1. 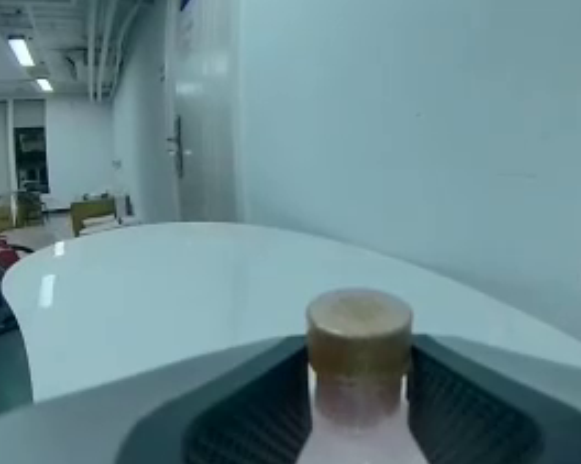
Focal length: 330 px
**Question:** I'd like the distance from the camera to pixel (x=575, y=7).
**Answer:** The distance between the lens and pixel (x=575, y=7) is 0.235 metres.

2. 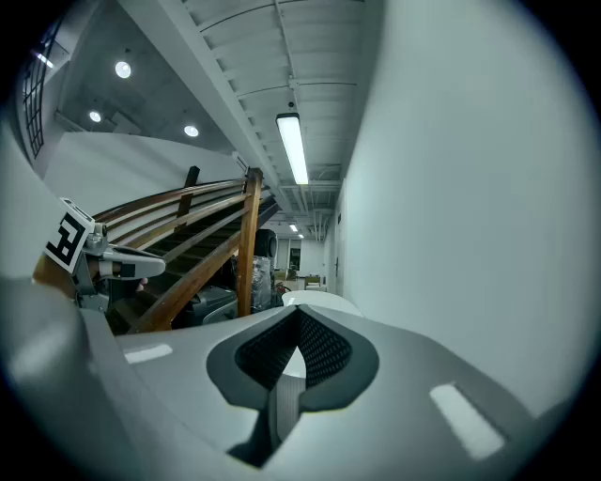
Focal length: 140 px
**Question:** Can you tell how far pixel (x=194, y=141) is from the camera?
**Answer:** The camera is separated from pixel (x=194, y=141) by 2.062 metres.

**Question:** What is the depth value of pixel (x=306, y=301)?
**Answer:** The depth of pixel (x=306, y=301) is 1.130 metres.

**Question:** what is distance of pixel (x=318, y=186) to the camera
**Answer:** From the viewpoint of this photo, pixel (x=318, y=186) is 2.189 metres away.

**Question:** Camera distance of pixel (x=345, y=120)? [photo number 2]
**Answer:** From where the picture was taken, pixel (x=345, y=120) is about 1.158 metres away.

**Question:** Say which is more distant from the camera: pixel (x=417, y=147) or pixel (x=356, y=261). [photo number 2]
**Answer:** Between pixel (x=417, y=147) and pixel (x=356, y=261), the more distant from the lens is pixel (x=356, y=261).

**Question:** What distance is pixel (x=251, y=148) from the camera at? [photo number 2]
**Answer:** The range from the camera to pixel (x=251, y=148) is 1.403 metres.

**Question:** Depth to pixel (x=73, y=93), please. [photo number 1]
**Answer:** Looking through the camera, pixel (x=73, y=93) is about 3.599 metres away.

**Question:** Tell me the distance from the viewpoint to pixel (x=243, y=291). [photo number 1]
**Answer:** The depth of pixel (x=243, y=291) is 0.499 metres.

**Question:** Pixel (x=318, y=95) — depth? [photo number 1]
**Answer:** The camera is separated from pixel (x=318, y=95) by 0.662 metres.

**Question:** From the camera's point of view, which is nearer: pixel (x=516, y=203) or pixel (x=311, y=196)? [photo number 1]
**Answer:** In the depth comparison of pixel (x=516, y=203) and pixel (x=311, y=196), the closer one is pixel (x=516, y=203).

